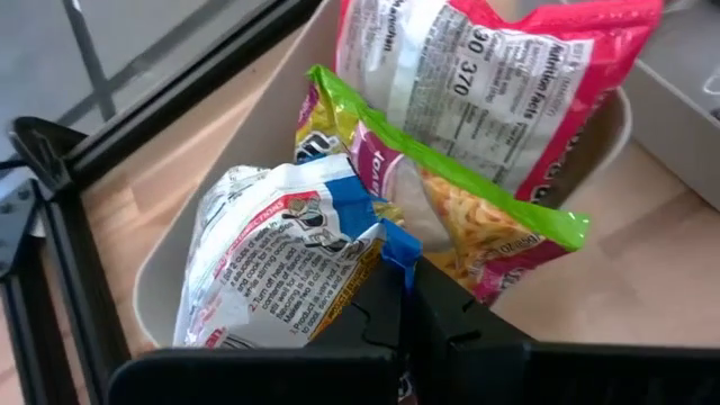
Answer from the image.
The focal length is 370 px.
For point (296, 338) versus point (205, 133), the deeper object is point (205, 133).
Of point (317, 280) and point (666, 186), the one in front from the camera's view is point (317, 280).
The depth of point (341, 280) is 0.102 meters.
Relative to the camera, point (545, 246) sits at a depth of 0.106 meters.
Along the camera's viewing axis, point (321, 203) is 0.107 meters out.
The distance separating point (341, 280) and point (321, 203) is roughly 0.023 meters.
